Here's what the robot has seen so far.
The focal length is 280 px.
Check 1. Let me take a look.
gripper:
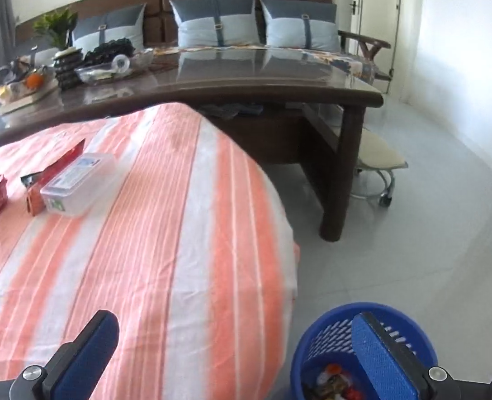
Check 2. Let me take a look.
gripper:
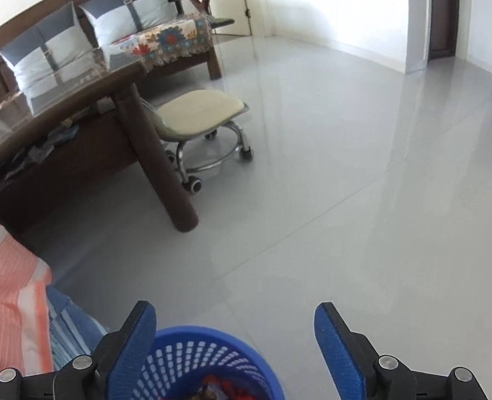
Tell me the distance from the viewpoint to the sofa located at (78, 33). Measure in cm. 136.0cm
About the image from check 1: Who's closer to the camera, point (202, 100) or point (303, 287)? Point (202, 100)
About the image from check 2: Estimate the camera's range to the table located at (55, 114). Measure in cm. 42.8cm
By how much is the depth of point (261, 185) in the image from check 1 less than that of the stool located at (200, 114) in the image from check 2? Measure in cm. 52.6cm
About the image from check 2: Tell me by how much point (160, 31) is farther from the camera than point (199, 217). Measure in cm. 44.5cm
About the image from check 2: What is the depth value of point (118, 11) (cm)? 138.0cm
